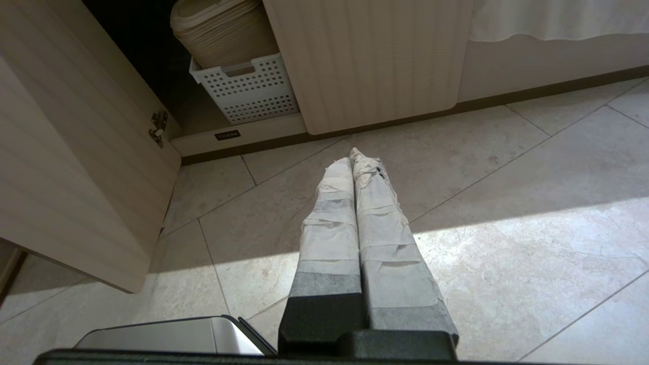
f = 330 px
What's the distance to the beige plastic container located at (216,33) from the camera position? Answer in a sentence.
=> The camera sees the beige plastic container located at (216,33) at a depth of 76.3 cm.
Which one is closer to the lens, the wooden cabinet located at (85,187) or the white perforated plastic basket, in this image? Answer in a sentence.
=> In the comparison between the wooden cabinet located at (85,187) and the white perforated plastic basket, the closer to the camera is the wooden cabinet.
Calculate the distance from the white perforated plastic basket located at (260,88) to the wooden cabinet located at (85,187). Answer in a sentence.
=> The direct distance between the white perforated plastic basket located at (260,88) and the wooden cabinet located at (85,187) works out to 46.4 cm.
